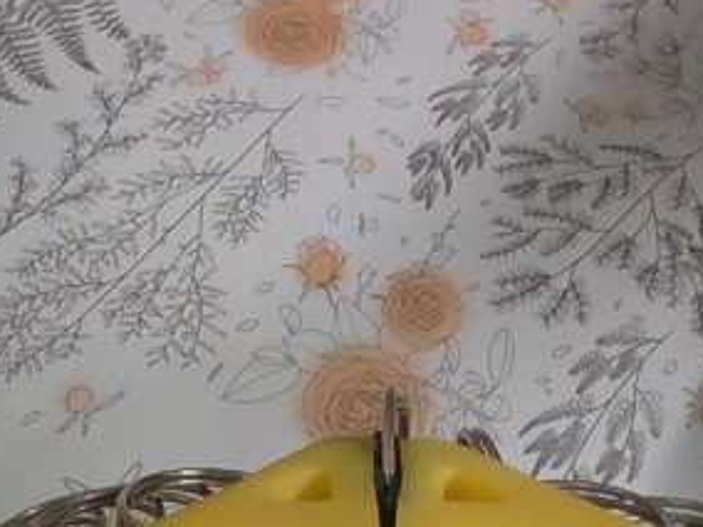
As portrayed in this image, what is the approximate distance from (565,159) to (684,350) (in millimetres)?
87

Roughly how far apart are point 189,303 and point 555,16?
21.2 centimetres

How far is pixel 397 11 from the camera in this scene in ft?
1.364

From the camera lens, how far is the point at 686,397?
32.2 centimetres

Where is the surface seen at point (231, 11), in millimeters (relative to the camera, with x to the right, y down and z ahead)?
(-52, -109, 409)

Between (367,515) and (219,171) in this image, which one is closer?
(367,515)

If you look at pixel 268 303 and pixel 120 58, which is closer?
pixel 268 303

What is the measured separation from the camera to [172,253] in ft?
1.113

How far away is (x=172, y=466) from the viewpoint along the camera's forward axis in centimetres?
29.8

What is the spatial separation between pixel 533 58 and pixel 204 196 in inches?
6.10

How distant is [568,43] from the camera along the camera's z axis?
0.411 m

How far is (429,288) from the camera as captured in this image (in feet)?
1.113

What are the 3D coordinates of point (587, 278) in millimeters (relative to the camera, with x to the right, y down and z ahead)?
(84, 5, 345)

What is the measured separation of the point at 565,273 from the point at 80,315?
16.8cm

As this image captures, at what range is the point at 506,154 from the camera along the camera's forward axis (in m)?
0.375

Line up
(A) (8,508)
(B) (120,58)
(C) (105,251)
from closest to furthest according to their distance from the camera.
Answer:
(A) (8,508) → (C) (105,251) → (B) (120,58)

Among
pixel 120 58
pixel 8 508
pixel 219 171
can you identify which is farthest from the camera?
pixel 120 58

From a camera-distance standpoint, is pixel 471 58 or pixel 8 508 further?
pixel 471 58

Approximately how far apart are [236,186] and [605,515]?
0.956 feet

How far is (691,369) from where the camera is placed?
1.075 ft

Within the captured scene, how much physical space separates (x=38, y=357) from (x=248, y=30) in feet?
0.544

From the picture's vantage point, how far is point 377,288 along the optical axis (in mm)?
338

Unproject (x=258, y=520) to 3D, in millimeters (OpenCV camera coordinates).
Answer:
(-7, 20, 77)
